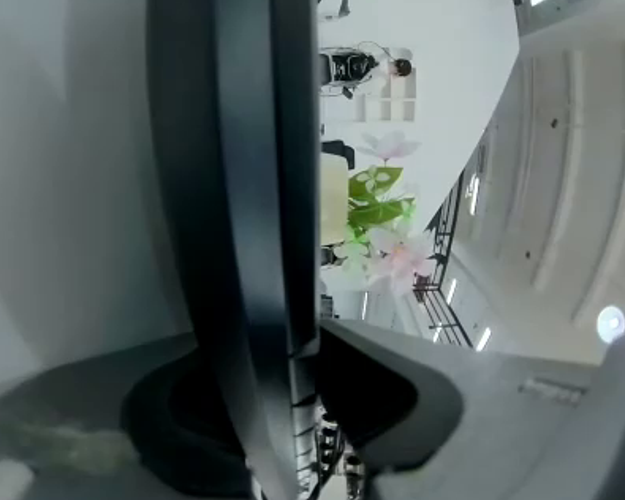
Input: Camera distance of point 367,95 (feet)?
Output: Depth: 7.8 feet.
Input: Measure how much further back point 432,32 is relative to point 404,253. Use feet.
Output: Point 432,32 is 5.7 feet farther back.
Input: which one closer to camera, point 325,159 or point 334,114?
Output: That would be point 325,159.
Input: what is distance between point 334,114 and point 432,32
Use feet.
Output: Roughly 5.2 feet.
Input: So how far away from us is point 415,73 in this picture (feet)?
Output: About 7.3 feet.
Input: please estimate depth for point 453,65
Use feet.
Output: 7.1 feet, roughly.
